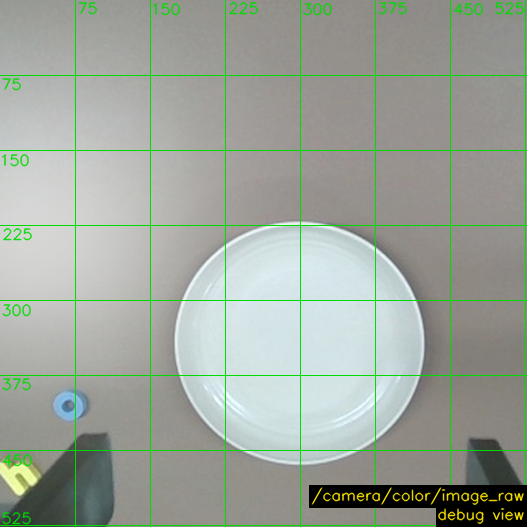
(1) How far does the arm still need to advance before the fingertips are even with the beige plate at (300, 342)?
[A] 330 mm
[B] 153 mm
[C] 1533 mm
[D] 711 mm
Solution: A
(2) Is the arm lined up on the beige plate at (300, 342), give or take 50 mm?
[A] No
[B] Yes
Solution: A
